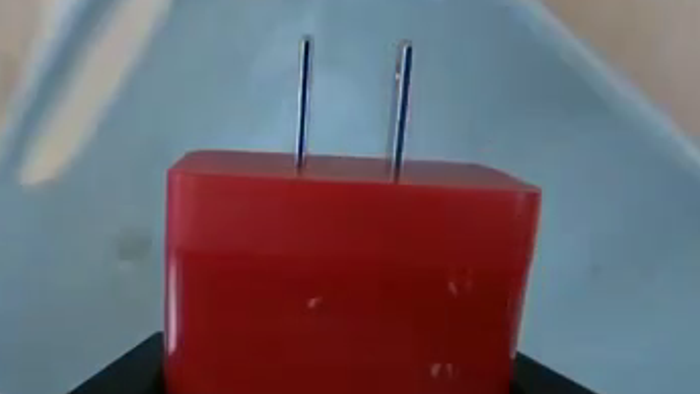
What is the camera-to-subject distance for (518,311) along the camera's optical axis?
84 mm

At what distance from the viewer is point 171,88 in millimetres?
197

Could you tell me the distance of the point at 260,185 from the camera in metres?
0.078

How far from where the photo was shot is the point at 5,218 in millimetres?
226

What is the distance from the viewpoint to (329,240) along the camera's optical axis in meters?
0.080

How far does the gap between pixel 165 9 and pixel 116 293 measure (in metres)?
0.102

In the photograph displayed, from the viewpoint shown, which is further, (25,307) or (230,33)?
(25,307)

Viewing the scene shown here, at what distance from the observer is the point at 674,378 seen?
0.650 feet

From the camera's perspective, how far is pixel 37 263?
0.755 feet

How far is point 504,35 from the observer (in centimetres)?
17.6

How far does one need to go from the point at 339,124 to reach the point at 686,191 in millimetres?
91

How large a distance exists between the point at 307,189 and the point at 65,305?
7.53 inches

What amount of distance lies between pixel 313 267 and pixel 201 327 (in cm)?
1.6

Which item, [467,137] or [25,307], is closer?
[467,137]

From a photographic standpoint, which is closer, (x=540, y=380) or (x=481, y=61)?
(x=540, y=380)

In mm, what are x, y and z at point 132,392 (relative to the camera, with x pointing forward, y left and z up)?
(76, 27, -24)

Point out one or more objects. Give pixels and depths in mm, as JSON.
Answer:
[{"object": "red plug adapter", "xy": [341, 364], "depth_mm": 82}]

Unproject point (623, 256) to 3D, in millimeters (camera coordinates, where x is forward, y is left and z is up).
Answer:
(189, -73, -17)
